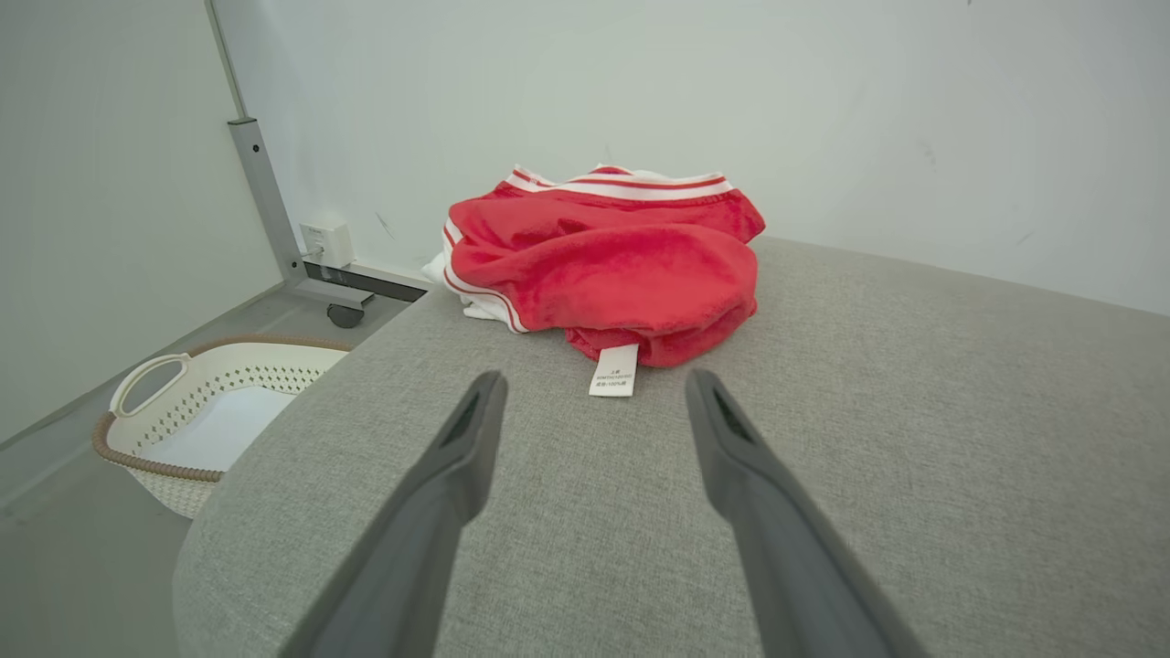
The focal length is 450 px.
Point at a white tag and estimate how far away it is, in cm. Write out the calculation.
Pixel: (614, 369)
Opposite edges: (611, 397), (615, 348)
Size in the image = √((615 - 611)² + (397 - 348)²) = 49 px
Actual size ≈ 2.8 cm
Distance from the camera = focal length × actual size / size in the image = 450 × 2.8 / 49 = 25.7 cm
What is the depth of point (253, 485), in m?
0.214
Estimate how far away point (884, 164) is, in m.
0.572
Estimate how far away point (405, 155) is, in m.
0.810
